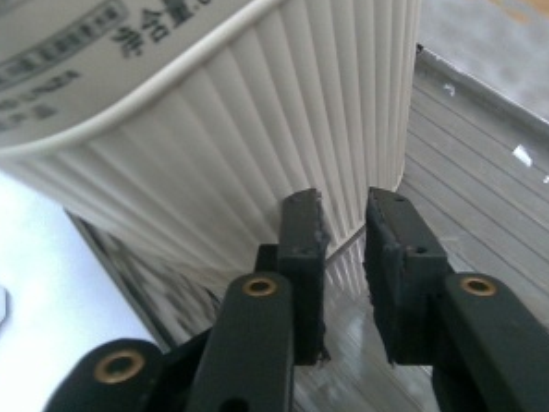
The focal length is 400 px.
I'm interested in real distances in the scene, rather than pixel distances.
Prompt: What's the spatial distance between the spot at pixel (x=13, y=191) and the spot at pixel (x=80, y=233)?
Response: Around 51mm.

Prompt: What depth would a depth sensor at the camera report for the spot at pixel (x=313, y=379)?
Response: Around 144mm.

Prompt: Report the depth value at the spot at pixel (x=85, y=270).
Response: Around 186mm.

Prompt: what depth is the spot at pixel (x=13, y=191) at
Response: Around 215mm.

